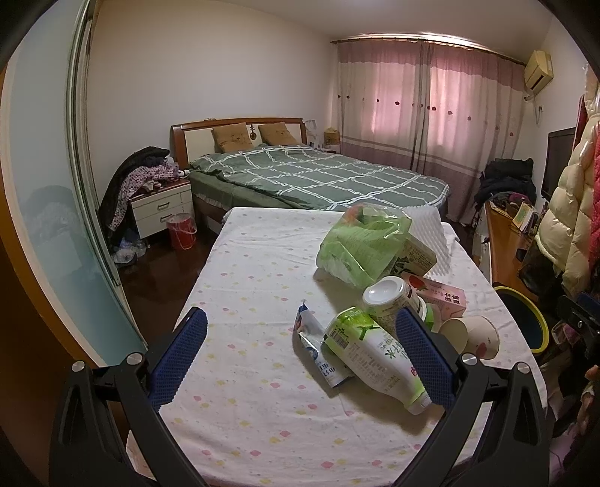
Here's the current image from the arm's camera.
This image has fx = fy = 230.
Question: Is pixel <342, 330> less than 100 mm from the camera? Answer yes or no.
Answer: No

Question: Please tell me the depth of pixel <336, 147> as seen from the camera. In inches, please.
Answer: 137 in

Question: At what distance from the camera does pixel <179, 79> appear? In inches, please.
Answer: 66 in

